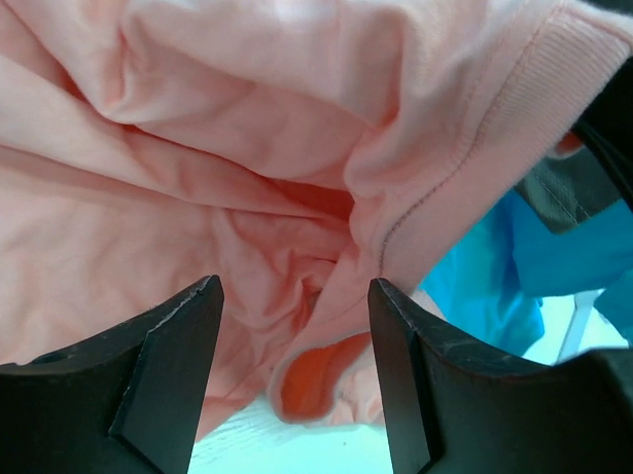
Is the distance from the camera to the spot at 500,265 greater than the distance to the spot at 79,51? Yes
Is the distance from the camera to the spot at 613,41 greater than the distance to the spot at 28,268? No
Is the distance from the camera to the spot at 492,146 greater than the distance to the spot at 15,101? No
